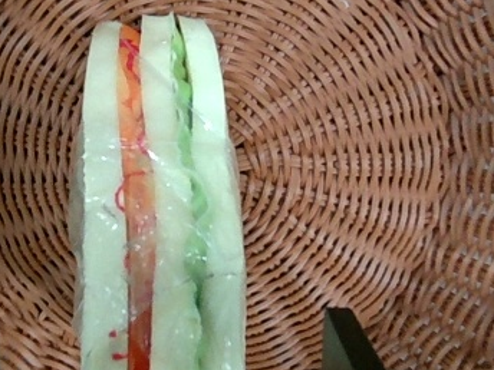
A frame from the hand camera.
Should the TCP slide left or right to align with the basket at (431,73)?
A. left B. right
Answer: B. right
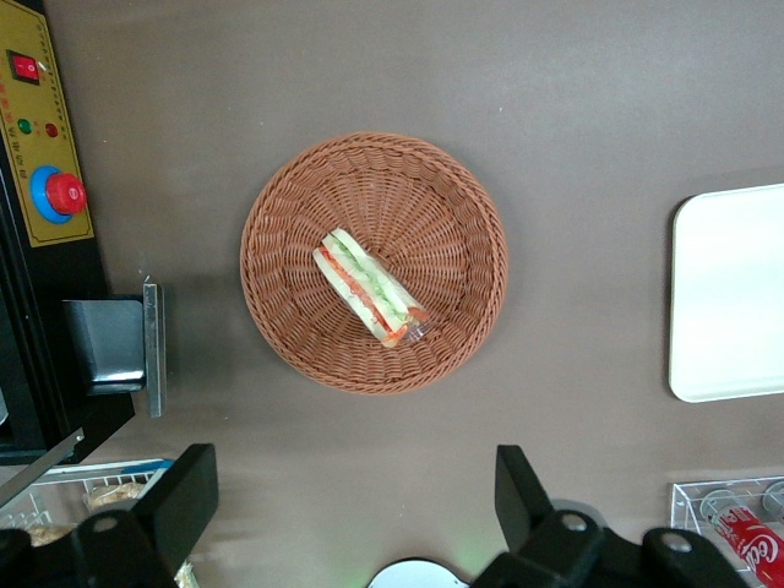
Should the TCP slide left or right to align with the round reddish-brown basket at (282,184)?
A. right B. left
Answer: B. left
